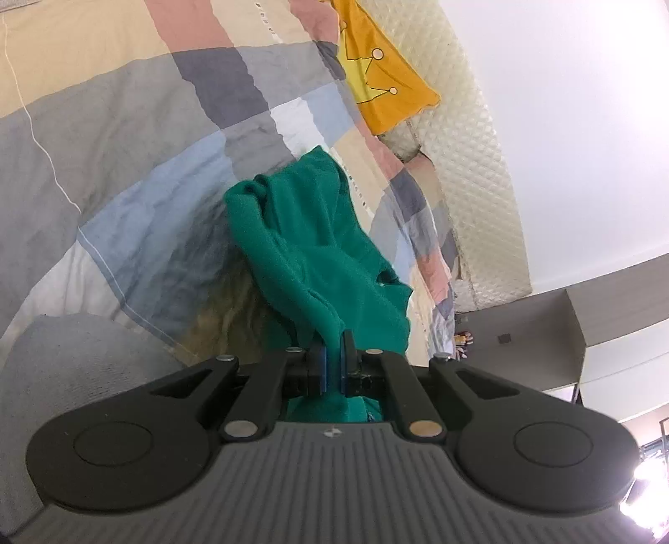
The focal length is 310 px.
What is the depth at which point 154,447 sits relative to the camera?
0.047 meters

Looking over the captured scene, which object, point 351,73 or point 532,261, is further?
point 532,261

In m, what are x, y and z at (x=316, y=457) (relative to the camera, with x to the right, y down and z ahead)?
(-0.004, 0.038, 0.052)

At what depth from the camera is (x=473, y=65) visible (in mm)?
1106

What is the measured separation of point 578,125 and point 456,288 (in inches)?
44.92

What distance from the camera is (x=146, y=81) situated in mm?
294

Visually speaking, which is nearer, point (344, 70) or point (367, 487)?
point (367, 487)

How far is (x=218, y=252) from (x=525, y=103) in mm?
1473

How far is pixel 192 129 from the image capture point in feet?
1.173

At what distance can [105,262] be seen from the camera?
22.7 centimetres

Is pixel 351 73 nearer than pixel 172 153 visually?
No

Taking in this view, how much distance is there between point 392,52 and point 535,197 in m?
1.012

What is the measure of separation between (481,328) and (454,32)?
171.7cm

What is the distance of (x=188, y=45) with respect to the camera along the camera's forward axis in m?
0.371

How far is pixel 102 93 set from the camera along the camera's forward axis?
23.4 cm

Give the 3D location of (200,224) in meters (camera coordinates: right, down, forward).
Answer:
(-0.164, -0.043, 0.350)

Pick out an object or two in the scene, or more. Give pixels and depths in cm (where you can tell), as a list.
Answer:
- green garment (312, 247)
- patchwork quilt (126, 138): 26.3 cm

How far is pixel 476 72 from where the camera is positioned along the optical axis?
3.675 feet
